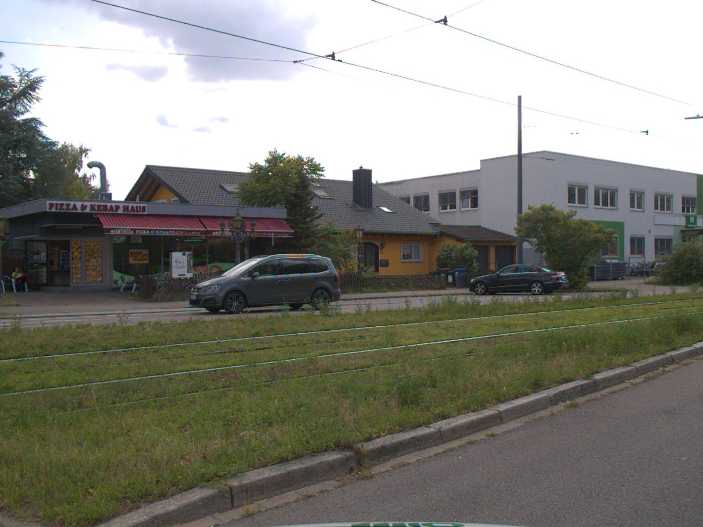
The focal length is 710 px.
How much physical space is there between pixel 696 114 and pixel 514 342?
27.2 m

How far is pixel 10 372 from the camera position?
9331 mm

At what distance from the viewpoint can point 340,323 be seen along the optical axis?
53.9 ft

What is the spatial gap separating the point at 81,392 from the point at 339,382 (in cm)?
300

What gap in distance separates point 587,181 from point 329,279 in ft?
131

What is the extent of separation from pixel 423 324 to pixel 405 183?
4966cm

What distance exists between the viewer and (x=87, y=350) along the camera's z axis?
12.2 metres

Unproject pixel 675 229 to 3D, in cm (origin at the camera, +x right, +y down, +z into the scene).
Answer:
(3024, -306, 6545)

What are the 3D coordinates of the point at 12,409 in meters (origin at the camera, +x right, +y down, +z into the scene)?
(-3.39, 1.39, 7.20)

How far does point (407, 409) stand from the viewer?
21.6 feet

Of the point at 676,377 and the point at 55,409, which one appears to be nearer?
the point at 55,409

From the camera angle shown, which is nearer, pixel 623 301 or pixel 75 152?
pixel 623 301

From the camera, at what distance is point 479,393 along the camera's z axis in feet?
23.3

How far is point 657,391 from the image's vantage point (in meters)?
7.87

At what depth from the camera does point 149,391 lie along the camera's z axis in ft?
24.5

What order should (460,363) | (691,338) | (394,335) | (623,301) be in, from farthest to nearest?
1. (623,301)
2. (394,335)
3. (691,338)
4. (460,363)

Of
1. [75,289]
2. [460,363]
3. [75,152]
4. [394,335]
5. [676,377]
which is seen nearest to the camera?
[676,377]

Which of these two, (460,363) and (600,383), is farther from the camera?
(460,363)

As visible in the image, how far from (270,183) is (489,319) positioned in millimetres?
21538

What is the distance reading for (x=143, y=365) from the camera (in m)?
10.2

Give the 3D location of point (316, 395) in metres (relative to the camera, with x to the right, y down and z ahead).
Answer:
(-0.36, 1.32, 7.47)

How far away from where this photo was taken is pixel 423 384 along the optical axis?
22.9 feet

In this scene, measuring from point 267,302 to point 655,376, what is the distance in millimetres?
14345
